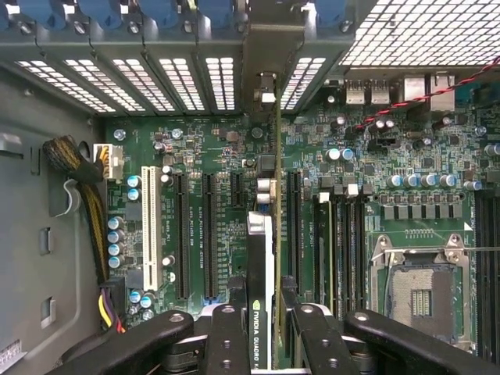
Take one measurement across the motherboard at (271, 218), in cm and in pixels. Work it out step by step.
Physical size: about 27.9 cm
Endpoints: (108, 218), (485, 218)
Size in the image = 485 - 108 = 377 px
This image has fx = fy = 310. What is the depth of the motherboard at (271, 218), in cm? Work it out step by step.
Distance = focal length * physical size / size in the image = 310 * 27.9 / 377 = 22.9 cm
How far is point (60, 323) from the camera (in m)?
0.18
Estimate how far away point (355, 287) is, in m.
0.23
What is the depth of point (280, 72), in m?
0.15
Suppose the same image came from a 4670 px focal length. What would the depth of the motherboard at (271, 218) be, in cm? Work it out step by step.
Distance = focal length * physical size / size in the image = 4670 * 27.9 / 377 = 345.6 cm
